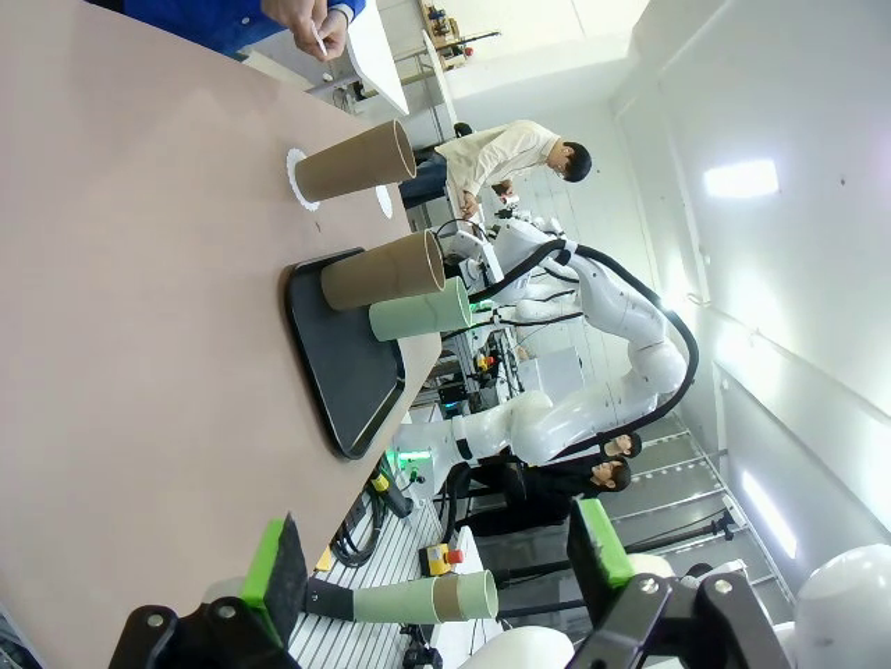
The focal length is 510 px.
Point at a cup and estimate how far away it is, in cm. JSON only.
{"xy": [372, 159], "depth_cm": 63.3}
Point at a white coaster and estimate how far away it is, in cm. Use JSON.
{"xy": [295, 154], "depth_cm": 67.9}
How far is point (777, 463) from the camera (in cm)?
320.6
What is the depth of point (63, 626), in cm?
20.0
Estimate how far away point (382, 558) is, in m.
0.980
